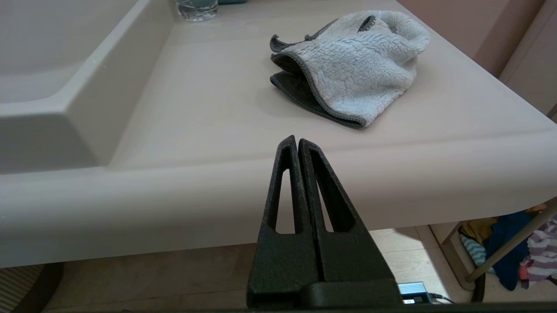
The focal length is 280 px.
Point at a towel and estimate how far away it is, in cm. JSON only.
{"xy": [349, 68], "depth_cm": 24.2}
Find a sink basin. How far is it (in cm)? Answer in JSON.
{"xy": [82, 46], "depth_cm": 43.8}
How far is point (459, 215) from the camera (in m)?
0.236
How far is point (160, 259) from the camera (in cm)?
97.2
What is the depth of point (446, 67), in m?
0.310
